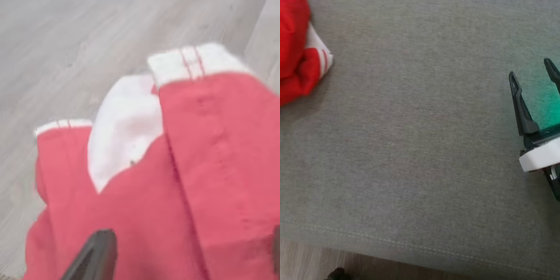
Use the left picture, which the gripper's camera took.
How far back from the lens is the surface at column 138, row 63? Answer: About 111.7 cm.
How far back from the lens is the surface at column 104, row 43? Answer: About 121.6 cm.
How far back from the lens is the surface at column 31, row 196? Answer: About 74.7 cm.
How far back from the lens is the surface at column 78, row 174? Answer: About 15.5 cm.
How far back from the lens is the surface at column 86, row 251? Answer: About 9.4 cm.
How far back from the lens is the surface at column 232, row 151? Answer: About 11.3 cm.
